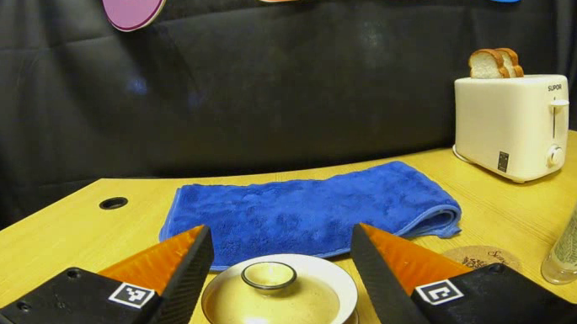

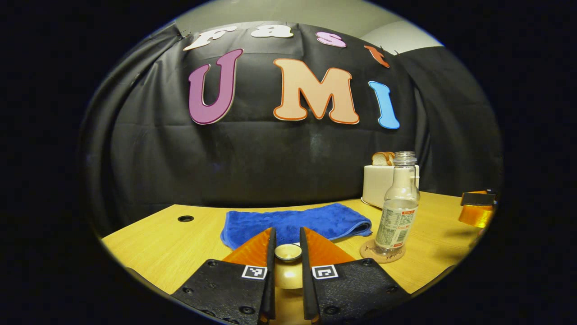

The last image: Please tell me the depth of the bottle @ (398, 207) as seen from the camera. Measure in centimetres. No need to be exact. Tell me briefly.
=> The depth of the bottle @ (398, 207) is 15 centimeters.
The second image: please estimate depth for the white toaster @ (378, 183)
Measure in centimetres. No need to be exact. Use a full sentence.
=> The white toaster @ (378, 183) lies at roughly 41 centimeters from the camera.
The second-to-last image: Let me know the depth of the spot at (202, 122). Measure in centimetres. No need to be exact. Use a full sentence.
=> The spot at (202, 122) lies at roughly 47 centimeters from the camera.
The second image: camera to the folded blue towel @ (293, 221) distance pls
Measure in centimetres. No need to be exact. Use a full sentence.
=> In camera coordinates, the folded blue towel @ (293, 221) has a depth of 30 centimeters.
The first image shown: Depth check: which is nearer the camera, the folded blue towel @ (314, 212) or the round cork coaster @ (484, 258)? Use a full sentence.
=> Looking at the folded blue towel @ (314, 212) and the round cork coaster @ (484, 258), what sits nearer the lens is the round cork coaster.
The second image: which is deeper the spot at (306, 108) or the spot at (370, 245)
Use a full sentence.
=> Of the spot at (306, 108) and the spot at (370, 245), the more distant from the viewpoint is the spot at (306, 108).
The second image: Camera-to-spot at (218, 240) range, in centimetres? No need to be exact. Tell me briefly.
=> The depth of the spot at (218, 240) is 25 centimeters.
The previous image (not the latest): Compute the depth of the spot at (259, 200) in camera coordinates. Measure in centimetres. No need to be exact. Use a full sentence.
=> The spot at (259, 200) lies at roughly 32 centimeters from the camera.
